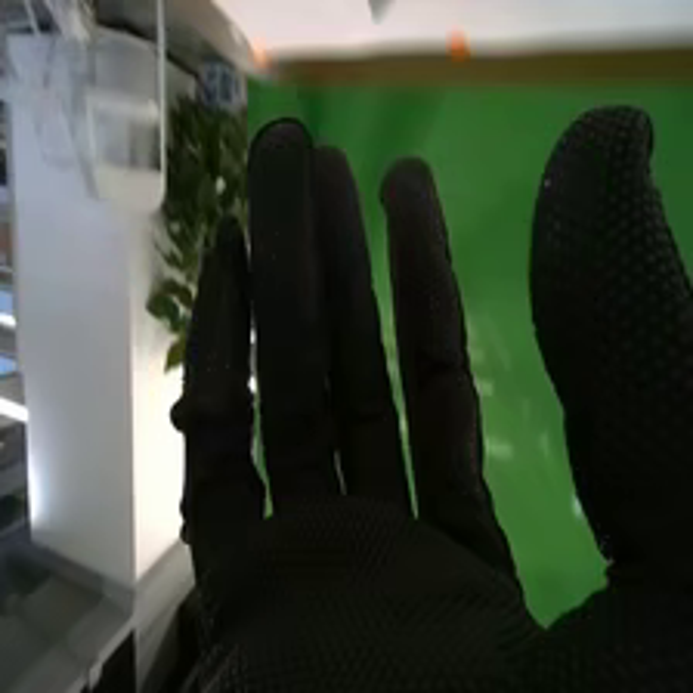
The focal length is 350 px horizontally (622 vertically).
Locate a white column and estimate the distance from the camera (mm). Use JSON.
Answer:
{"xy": [94, 341], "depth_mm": 2616}

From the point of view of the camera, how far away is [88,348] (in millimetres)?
2628

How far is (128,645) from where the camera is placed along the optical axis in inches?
107.82

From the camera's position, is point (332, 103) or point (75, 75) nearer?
point (332, 103)

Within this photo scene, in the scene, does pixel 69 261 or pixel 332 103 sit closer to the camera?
pixel 332 103

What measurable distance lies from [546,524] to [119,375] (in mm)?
2802

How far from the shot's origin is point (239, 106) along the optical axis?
2581 millimetres

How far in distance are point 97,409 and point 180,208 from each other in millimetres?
1087

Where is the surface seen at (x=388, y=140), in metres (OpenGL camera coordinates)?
(0.129, 0.383, -1.172)

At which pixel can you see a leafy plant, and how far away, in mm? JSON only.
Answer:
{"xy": [199, 187], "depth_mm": 2571}

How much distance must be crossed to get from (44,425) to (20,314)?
0.522 metres

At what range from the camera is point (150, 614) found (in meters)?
2.923

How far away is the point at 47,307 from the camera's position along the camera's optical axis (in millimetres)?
2662

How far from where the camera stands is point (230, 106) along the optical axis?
8.513 ft

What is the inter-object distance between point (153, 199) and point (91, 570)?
178.8cm

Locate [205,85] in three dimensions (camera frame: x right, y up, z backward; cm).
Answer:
(-108.0, 109.0, -260.3)

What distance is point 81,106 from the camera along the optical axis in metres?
2.264

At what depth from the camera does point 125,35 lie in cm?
224.5
